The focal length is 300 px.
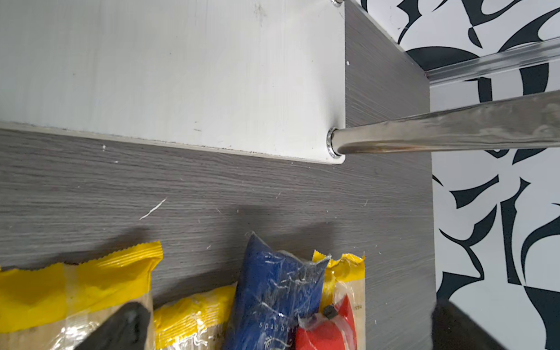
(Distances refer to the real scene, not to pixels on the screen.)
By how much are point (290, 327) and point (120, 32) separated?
0.769 feet

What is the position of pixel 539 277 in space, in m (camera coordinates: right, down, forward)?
(0.541, 0.200, 0.644)

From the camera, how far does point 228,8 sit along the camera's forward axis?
217mm

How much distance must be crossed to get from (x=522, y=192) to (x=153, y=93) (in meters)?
0.79

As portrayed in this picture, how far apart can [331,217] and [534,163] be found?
546mm

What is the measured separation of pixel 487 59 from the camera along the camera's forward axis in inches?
28.20

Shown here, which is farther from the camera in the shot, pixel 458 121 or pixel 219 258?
pixel 219 258

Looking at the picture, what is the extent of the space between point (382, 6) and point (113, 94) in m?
0.57

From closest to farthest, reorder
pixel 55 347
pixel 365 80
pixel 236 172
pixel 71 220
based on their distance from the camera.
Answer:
pixel 55 347 < pixel 71 220 < pixel 236 172 < pixel 365 80

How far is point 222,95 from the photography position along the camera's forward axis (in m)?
0.21

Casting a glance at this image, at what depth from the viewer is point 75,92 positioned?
0.479 ft

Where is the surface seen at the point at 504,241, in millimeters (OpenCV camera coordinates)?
(502, 137, 686)

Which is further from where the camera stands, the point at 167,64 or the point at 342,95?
the point at 342,95

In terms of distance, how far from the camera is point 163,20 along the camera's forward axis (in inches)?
7.06

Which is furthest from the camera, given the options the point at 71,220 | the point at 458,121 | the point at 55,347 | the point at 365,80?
the point at 365,80

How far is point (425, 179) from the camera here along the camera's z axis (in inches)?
27.88

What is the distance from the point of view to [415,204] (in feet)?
2.12

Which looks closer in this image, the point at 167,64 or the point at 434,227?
the point at 167,64

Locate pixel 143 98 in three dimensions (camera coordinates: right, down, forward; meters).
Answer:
(-0.078, -0.041, 0.170)

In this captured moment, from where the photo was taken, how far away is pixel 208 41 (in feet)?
0.67

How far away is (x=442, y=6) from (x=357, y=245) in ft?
1.52

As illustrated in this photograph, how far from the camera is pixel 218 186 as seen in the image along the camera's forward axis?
0.28 m

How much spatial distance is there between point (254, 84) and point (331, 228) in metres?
0.24
